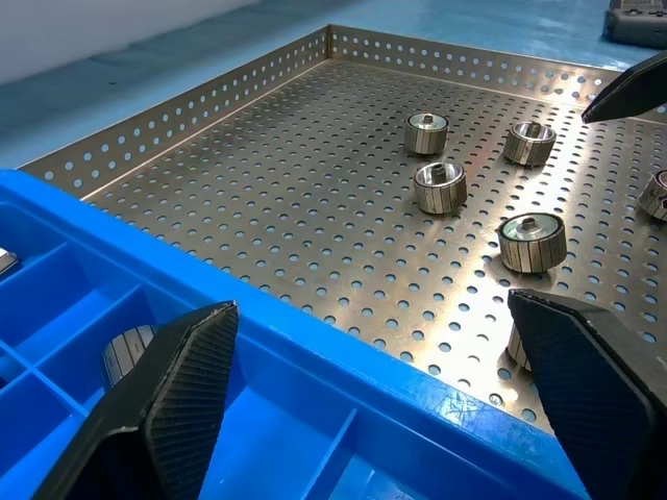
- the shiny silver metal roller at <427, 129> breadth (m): 0.035
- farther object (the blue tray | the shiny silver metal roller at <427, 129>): shiny silver metal roller
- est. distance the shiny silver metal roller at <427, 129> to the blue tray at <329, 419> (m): 0.255
